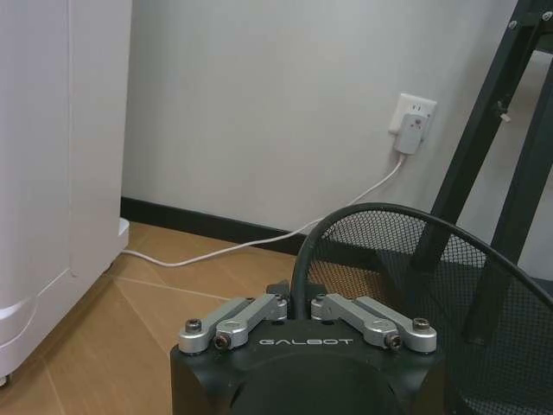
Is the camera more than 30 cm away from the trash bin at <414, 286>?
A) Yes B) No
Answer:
A)
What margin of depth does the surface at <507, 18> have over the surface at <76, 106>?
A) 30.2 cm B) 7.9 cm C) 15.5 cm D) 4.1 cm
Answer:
A)
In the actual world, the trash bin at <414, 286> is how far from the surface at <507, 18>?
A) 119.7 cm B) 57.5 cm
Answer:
B)
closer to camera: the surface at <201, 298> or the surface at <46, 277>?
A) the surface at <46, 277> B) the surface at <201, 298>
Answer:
A)
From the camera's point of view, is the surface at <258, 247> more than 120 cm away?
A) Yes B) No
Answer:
B)
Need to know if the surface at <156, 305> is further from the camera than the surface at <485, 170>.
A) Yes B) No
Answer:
B)
